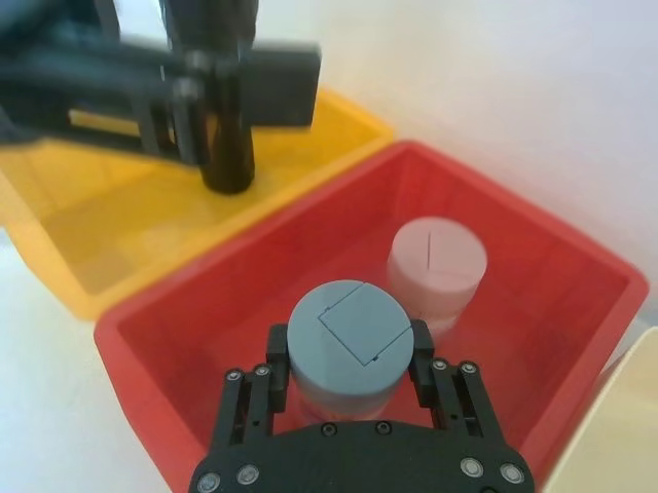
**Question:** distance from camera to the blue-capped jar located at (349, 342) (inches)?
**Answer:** ~5.9 inches

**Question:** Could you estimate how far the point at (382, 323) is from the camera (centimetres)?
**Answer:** ~15.4 centimetres

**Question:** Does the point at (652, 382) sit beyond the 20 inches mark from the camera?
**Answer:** No

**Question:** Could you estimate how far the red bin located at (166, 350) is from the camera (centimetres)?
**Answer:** ~21.8 centimetres

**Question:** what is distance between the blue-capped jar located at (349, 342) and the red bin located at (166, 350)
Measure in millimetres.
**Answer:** ~119 millimetres

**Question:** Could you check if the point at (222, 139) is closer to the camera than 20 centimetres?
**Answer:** No

